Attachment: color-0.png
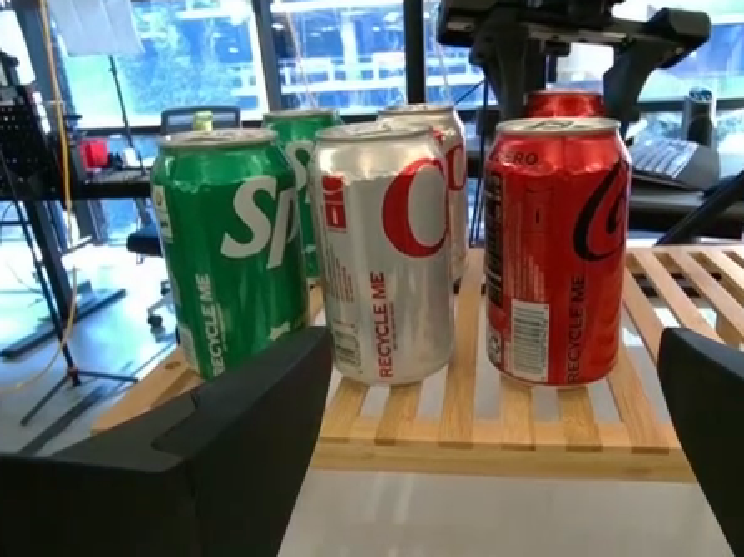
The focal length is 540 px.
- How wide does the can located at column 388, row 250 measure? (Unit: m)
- Approximately 0.058 m.
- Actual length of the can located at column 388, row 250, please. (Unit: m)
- Approximately 0.122 m.
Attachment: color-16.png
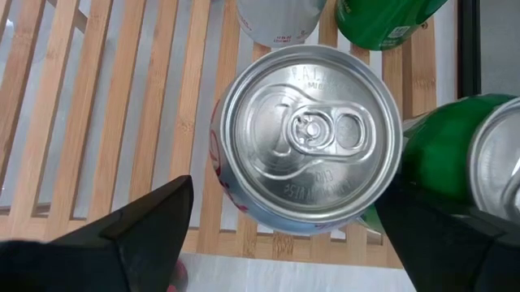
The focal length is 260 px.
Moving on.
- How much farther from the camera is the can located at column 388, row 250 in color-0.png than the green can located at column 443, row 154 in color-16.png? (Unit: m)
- 0.146 m.
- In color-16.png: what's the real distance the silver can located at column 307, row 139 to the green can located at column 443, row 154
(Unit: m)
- Approximately 0.050 m.
